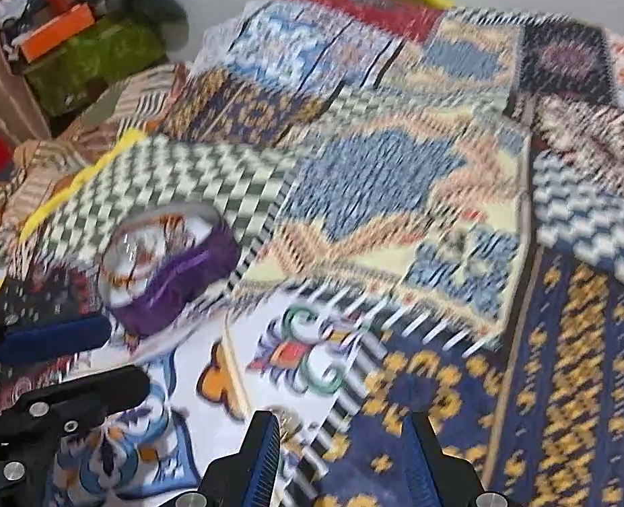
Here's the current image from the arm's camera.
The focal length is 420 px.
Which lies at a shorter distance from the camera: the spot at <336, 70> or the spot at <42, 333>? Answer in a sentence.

Comparing the spot at <336, 70> with the spot at <42, 333>, the nearer to the camera is the spot at <42, 333>.

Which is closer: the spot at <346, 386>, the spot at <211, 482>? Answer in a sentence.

Of the two, the spot at <346, 386> and the spot at <211, 482>, the one nearest the camera is the spot at <211, 482>.

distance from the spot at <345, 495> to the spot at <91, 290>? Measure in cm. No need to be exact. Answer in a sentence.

Measured point to point, the spot at <345, 495> and the spot at <91, 290> are 26cm apart.

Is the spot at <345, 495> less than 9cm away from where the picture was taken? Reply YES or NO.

NO

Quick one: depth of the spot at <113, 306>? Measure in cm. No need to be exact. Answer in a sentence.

The range from the camera to the spot at <113, 306> is 24cm.

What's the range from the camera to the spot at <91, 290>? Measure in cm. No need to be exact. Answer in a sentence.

From where the picture was taken, the spot at <91, 290> is about 30cm away.

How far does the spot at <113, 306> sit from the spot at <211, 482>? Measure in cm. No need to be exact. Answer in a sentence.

The Euclidean distance from the spot at <211, 482> to the spot at <113, 306> measures 19cm.

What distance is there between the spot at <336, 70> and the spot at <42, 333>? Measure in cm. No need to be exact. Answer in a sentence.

Going straight from the spot at <336, 70> to the spot at <42, 333> covers 46cm.

